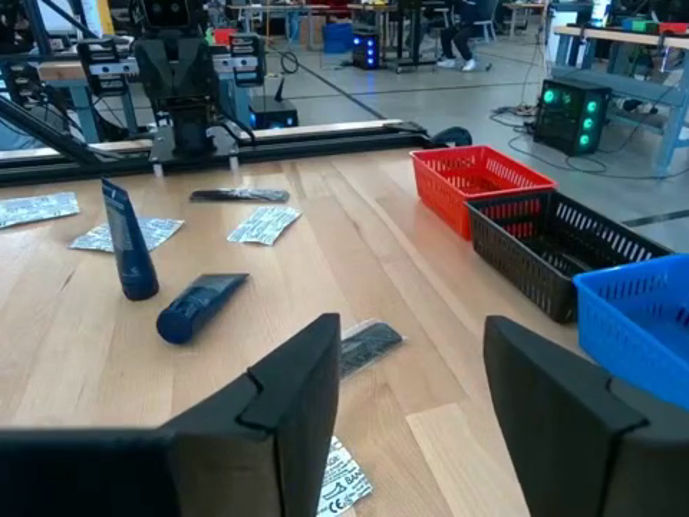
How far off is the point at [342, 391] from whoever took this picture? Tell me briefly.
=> 316 millimetres or so.
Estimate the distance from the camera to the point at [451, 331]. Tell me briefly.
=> Close to 366 millimetres.
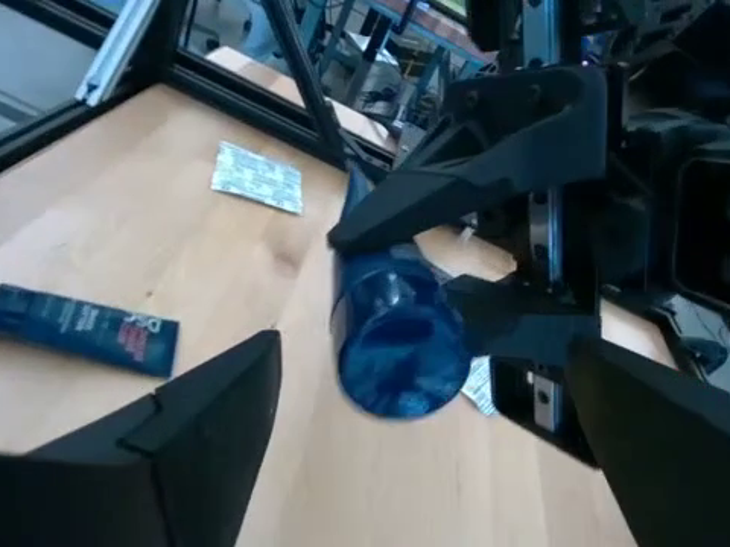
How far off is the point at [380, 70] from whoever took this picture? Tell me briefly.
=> 2930 millimetres or so.
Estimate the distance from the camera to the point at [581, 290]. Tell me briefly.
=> Close to 169 millimetres.
